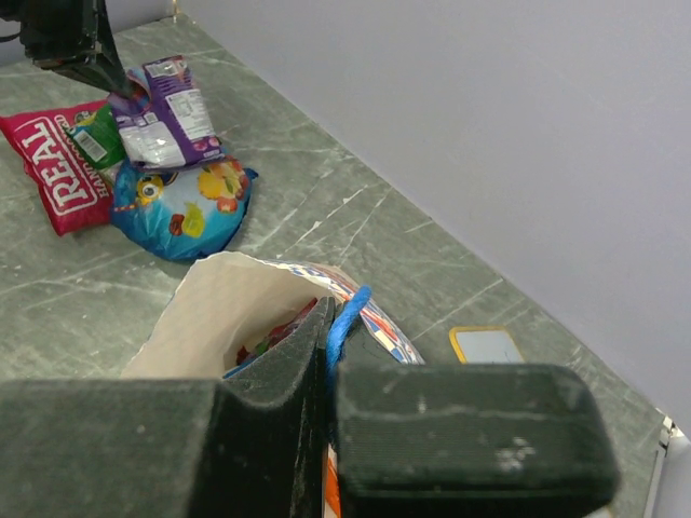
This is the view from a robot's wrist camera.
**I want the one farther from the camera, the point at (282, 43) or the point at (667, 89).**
The point at (282, 43).

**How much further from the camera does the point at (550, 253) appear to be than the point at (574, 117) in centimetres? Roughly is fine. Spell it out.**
Thirteen centimetres.

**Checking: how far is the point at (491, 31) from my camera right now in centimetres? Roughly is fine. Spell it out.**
Fifty centimetres.

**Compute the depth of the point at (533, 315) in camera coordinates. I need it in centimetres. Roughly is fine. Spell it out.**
Sixty-eight centimetres.

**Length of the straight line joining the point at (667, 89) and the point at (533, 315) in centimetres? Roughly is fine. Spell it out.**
Thirty-seven centimetres.

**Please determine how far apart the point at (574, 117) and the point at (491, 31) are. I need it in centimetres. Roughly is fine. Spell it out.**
Fourteen centimetres.

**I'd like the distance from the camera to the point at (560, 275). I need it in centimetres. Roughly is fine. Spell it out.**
Sixty-five centimetres.

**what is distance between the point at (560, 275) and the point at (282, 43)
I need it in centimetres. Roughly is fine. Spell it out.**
Fifty-nine centimetres.

